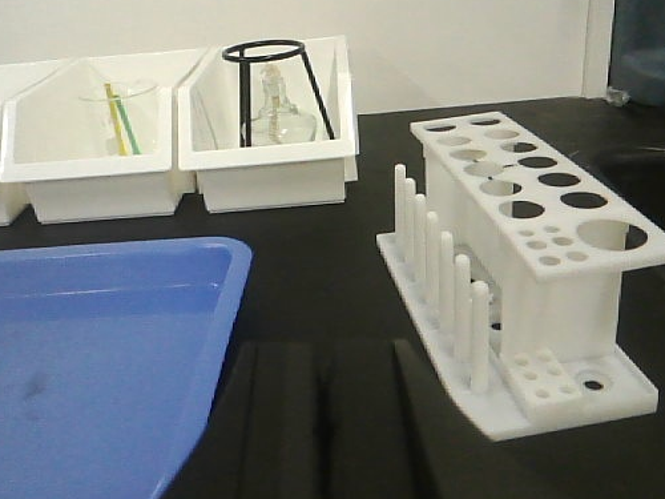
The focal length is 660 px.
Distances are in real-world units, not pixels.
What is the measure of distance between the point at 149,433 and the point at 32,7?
0.636m

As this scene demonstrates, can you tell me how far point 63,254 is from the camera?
1.618 ft

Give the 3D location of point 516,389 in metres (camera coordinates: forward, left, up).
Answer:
(0.351, -0.096, -0.073)

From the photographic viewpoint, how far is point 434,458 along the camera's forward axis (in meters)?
0.080

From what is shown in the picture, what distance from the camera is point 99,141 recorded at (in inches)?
25.78

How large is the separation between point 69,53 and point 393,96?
0.410m

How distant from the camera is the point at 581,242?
1.039ft

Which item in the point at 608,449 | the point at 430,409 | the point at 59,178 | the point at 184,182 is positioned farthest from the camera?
the point at 184,182

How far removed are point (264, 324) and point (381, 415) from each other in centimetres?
35.8

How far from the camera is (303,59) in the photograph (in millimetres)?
638

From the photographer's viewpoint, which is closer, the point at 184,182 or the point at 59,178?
the point at 59,178

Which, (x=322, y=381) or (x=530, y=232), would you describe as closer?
(x=322, y=381)

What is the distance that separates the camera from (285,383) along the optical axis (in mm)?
98

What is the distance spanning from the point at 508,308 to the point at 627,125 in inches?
18.00

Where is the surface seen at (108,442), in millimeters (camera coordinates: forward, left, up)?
(358, 120, -103)

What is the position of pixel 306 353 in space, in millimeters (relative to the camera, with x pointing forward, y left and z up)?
(106, 4, -17)

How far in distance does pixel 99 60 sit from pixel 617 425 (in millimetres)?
659

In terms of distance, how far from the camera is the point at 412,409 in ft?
0.302

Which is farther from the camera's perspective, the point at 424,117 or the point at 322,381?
the point at 424,117

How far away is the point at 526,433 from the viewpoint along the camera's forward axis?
34.2 cm

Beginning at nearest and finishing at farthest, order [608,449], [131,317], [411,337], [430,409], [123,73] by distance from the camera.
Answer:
[430,409] < [608,449] < [411,337] < [131,317] < [123,73]

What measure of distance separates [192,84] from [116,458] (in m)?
0.361

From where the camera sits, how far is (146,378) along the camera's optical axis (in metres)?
0.404
